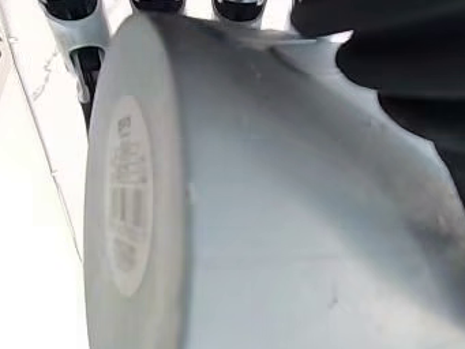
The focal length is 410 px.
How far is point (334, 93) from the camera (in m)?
0.08
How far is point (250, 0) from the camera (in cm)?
12.3
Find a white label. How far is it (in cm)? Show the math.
Location: (131, 175)
Endpoints: (128, 96), (128, 296)
Apparent size = 296 - 96 = 200 px
Real size ≈ 4.3 cm
Distance from the camera = focal length * real size / apparent size = 410 * 4.3 / 200 = 8.8 cm
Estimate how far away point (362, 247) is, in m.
0.08
